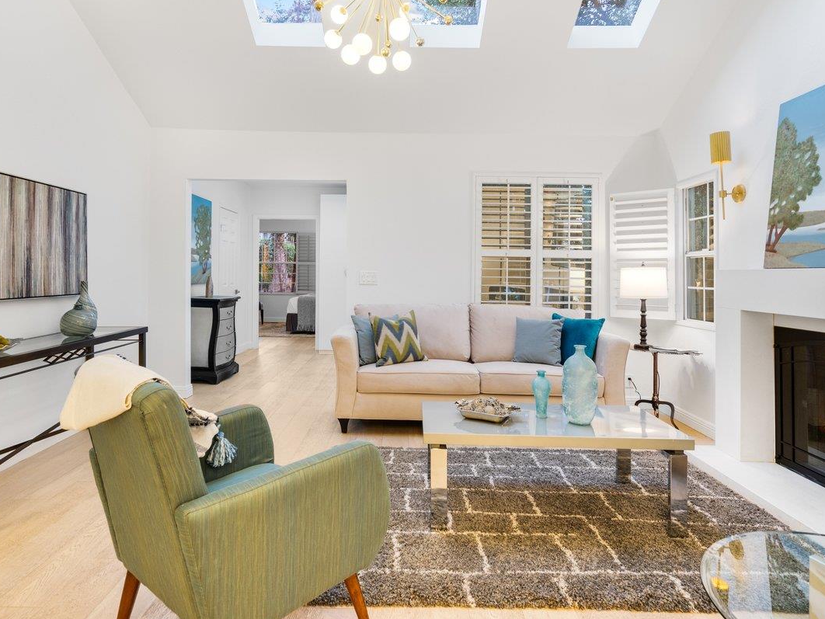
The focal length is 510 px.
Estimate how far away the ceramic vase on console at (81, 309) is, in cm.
333.8
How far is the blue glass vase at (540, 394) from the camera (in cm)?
269.5
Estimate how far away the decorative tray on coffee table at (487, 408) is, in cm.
260.7
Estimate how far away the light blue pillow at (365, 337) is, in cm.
395.1
